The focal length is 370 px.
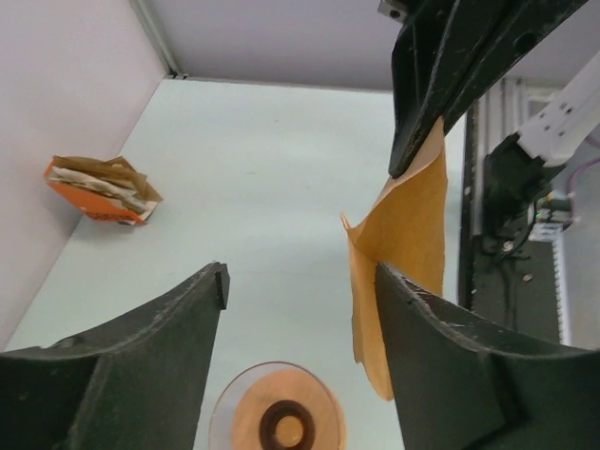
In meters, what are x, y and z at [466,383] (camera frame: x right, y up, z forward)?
(0.031, -0.030, 0.068)

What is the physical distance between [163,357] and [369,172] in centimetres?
64.2

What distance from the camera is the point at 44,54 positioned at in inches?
24.46

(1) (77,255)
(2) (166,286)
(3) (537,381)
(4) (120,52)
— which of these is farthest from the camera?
(4) (120,52)

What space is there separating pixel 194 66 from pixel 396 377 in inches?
38.55

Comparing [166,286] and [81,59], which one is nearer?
[166,286]

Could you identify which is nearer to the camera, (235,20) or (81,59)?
(81,59)

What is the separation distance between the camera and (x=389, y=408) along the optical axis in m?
0.50

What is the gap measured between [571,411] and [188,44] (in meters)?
1.00

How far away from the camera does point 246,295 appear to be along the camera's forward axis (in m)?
0.61

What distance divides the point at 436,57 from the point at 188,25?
82.1cm

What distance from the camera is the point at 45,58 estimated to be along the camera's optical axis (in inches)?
24.57

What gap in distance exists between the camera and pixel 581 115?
0.43m

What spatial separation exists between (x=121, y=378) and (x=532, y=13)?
0.625 feet

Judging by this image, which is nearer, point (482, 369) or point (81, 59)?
point (482, 369)

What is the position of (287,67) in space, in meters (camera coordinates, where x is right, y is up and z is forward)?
(-0.029, 0.369, 0.868)

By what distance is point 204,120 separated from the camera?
2.682 ft

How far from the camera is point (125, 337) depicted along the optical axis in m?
0.08

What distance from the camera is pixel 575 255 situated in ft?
1.86

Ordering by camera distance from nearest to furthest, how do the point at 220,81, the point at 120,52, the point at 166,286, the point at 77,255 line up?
the point at 166,286, the point at 77,255, the point at 120,52, the point at 220,81

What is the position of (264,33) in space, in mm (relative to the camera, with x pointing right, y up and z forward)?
(-77, 417, 809)

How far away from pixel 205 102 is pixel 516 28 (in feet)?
2.56

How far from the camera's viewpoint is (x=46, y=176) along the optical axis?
2.007ft
